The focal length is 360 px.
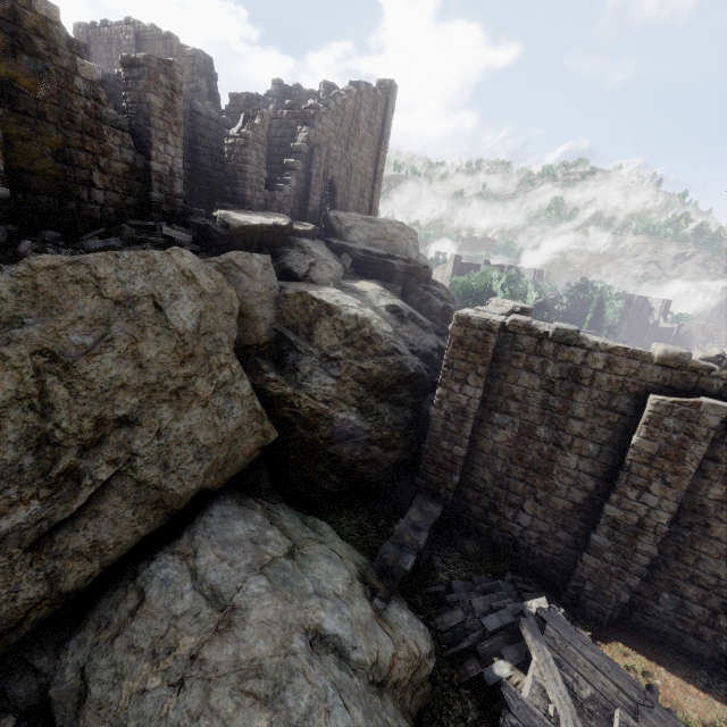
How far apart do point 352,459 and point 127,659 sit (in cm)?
739

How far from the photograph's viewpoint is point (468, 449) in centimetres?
1146

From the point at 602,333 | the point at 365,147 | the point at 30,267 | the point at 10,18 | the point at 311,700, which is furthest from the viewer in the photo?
the point at 602,333

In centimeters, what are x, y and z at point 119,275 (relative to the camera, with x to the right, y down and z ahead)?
(-549, -198, 820)

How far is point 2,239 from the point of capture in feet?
28.1

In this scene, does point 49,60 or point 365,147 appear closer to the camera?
point 49,60

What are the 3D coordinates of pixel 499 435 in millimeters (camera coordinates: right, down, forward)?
(4061, 2158, 10875)

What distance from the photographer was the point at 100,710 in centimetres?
560

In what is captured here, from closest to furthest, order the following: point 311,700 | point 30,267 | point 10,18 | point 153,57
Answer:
point 311,700, point 30,267, point 10,18, point 153,57

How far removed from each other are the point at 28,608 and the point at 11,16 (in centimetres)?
1314

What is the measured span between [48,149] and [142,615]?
473 inches

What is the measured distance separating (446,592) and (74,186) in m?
15.9

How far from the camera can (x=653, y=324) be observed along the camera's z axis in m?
70.4

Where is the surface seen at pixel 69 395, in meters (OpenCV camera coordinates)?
(-5.72, 0.63, 7.09)

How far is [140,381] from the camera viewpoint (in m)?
8.14

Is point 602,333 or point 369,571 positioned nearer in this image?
point 369,571

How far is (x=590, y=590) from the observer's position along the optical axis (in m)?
10.1

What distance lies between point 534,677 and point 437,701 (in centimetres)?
199

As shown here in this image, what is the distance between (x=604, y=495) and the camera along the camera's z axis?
9.80 m

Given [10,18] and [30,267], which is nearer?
[30,267]

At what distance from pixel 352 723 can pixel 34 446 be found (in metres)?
7.09

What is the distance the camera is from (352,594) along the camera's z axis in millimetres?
7809

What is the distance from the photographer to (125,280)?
27.1ft
